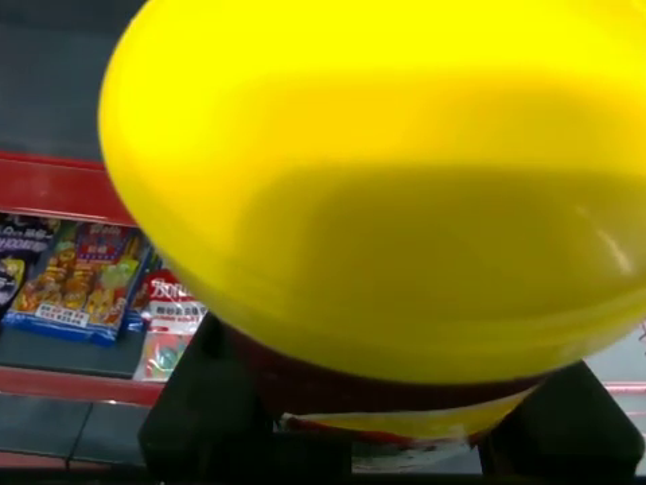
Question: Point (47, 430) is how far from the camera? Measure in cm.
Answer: Close to 91.5 cm.

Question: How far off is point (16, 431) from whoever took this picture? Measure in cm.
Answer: It's about 91.1 cm away.

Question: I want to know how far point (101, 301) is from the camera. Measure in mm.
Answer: Roughly 640 mm.

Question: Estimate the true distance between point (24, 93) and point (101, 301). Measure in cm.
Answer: Best guess: 39.1 cm.

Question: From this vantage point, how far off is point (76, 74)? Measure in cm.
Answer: It's roughly 33.5 cm from the lens.

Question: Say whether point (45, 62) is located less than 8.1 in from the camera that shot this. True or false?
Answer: false

